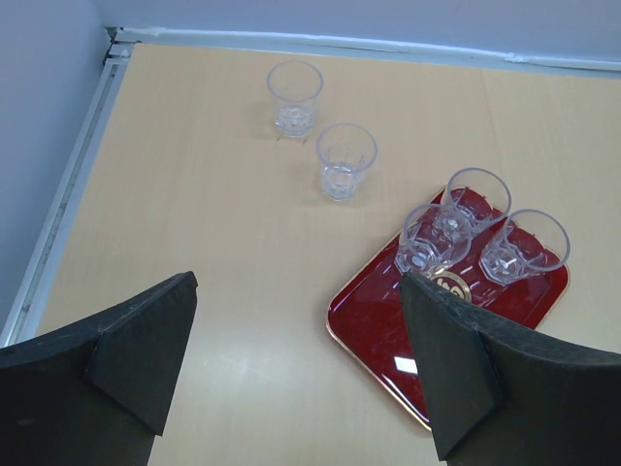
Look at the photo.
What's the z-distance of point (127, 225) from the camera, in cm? Looks like 41.7 cm.
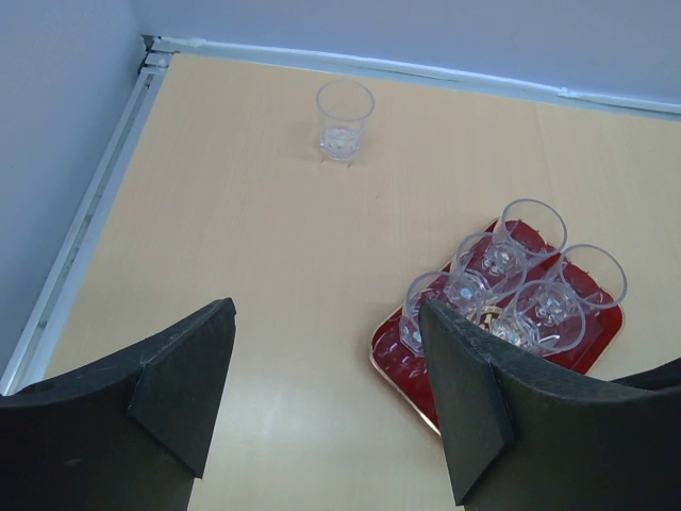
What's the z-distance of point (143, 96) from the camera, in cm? Looks like 54.2 cm.
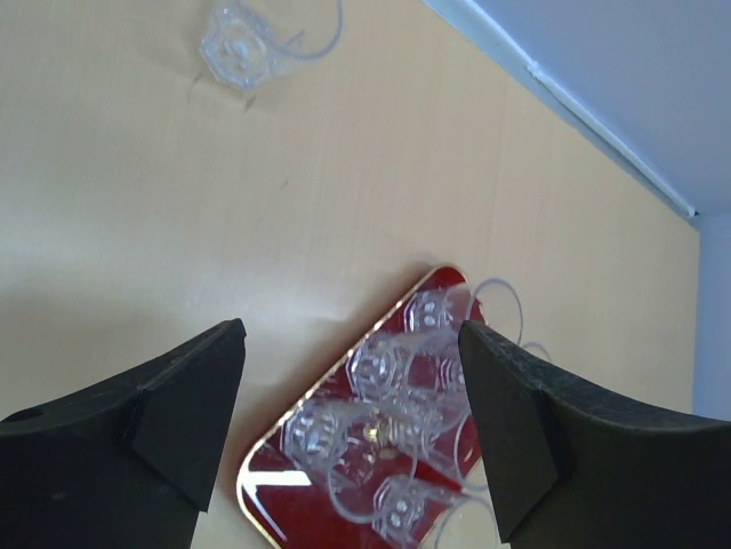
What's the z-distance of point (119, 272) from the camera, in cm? Looks like 23.6 cm.
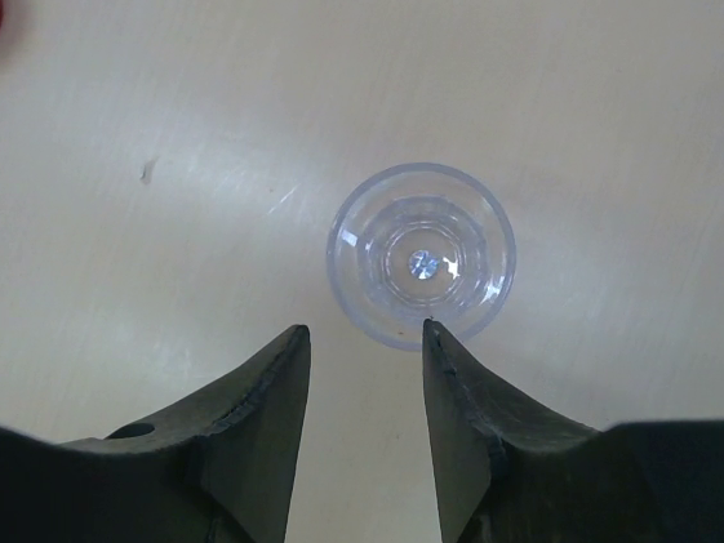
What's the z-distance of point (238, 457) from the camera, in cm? Looks like 7.6 cm.
